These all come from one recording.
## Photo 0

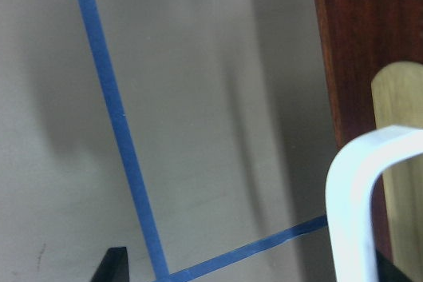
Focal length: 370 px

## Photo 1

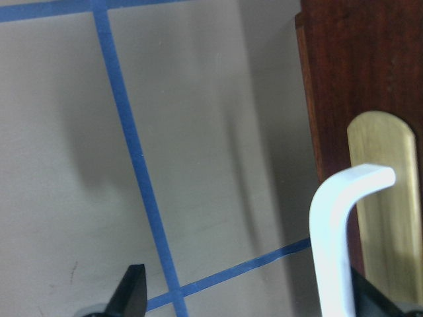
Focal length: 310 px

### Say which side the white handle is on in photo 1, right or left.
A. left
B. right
B

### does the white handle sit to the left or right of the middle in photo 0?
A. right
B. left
A

